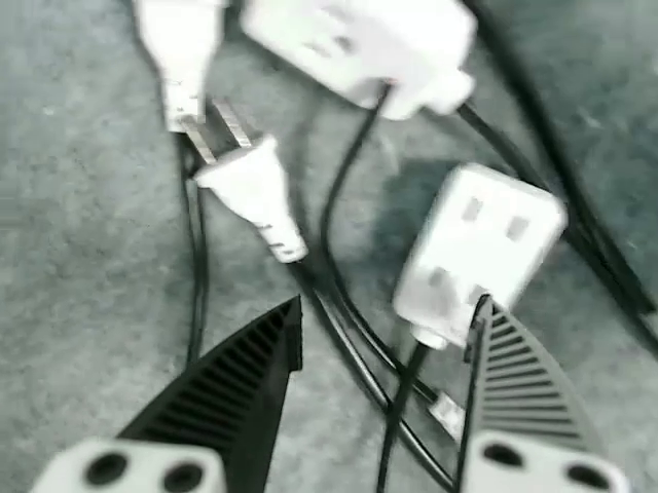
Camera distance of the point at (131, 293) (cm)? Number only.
16.2

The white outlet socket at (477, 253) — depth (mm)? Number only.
131

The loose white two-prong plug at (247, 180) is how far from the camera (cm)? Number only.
13.5

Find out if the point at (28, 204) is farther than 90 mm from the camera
Yes

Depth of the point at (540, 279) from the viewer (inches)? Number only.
6.0

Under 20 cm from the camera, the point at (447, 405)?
Yes

